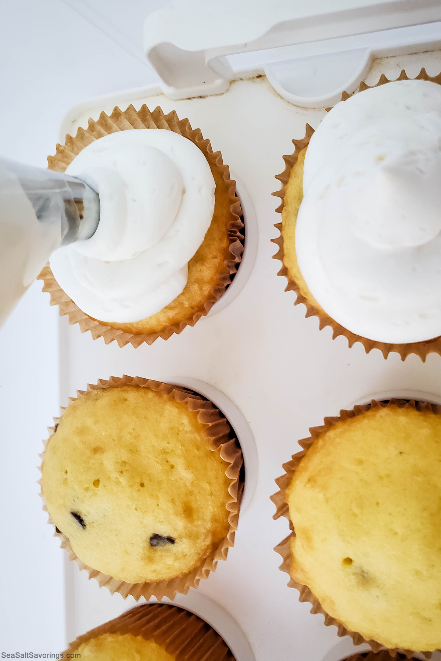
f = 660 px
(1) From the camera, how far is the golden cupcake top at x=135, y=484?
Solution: About 18.9 centimeters
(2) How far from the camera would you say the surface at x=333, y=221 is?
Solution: About 15.6 centimeters
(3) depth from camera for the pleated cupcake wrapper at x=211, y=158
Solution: About 19.8 centimeters
